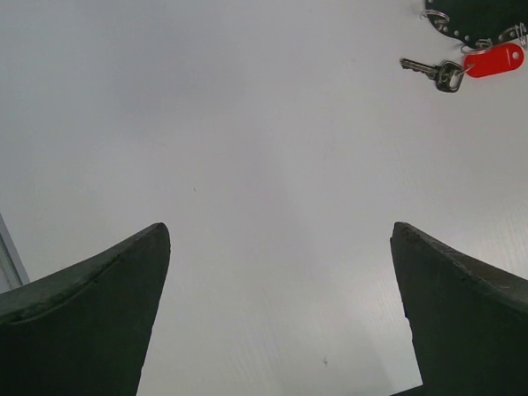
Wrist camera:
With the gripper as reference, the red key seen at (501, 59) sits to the right.
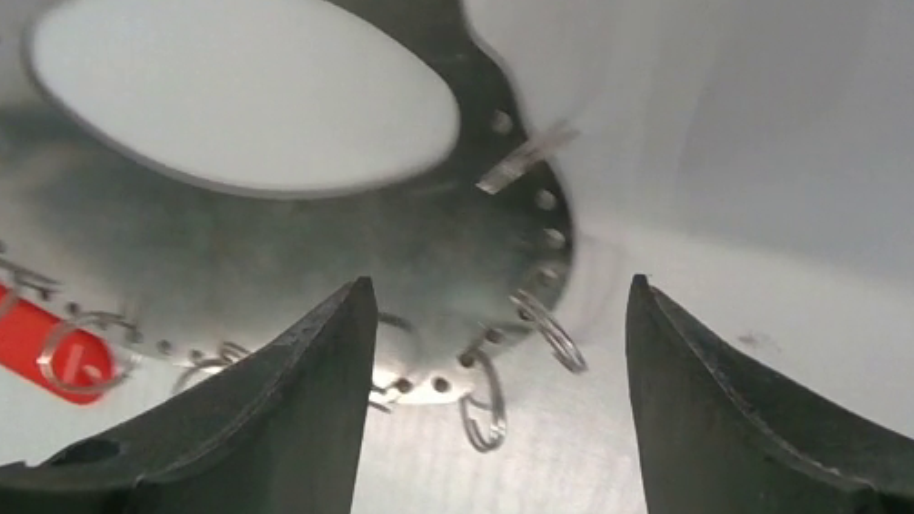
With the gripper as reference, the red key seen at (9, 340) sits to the left.
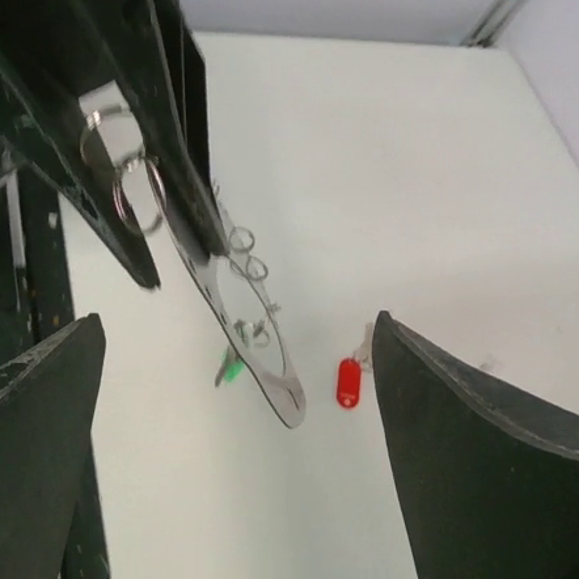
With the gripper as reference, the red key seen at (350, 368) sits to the right.
